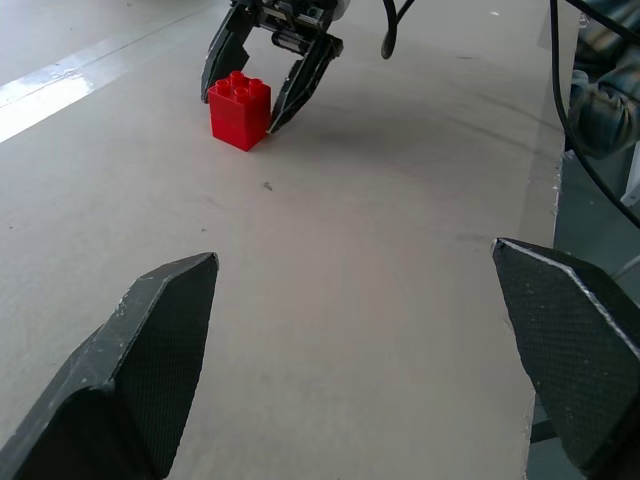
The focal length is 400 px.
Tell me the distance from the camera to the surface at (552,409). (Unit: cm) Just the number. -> 8
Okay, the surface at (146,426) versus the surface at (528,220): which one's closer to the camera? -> surface at (146,426)
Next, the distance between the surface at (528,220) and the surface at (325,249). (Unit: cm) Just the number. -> 13
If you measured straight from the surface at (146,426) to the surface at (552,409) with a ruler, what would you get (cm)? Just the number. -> 7
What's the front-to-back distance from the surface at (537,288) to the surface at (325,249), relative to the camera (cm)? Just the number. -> 13
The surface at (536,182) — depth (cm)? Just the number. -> 27
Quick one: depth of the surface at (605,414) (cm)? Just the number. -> 6
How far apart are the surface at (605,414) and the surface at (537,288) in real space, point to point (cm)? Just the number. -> 3
